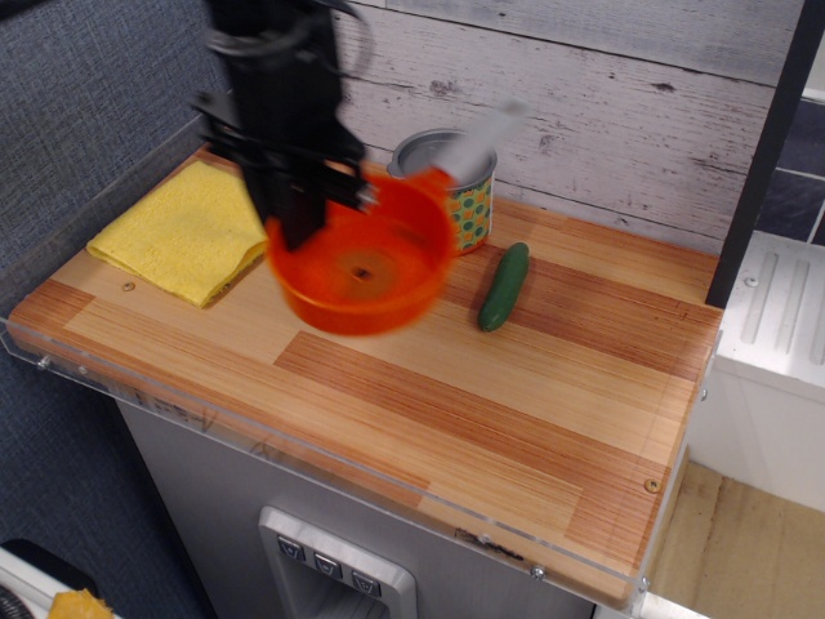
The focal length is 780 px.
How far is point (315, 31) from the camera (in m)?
0.338
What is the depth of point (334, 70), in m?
0.357
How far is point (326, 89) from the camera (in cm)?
35.8
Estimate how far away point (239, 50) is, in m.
0.314
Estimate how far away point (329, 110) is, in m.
0.364
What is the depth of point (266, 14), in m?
0.311
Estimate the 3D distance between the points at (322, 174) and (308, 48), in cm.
5.5
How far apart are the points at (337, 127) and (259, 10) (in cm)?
6.1
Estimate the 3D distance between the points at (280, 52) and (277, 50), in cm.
0.1
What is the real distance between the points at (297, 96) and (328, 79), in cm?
2.0
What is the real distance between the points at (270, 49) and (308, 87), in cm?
3.4
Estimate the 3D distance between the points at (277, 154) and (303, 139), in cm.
3.2
